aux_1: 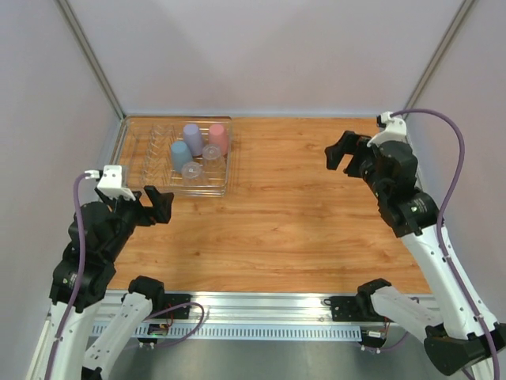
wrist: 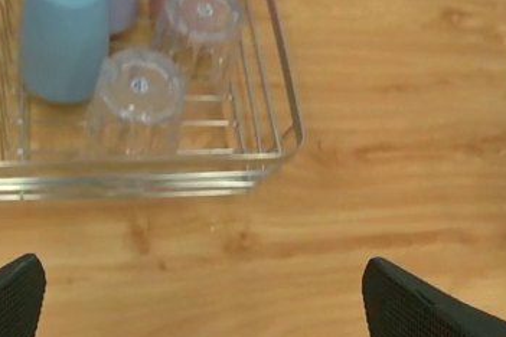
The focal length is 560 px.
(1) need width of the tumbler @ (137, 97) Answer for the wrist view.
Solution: Approximately 64 mm.
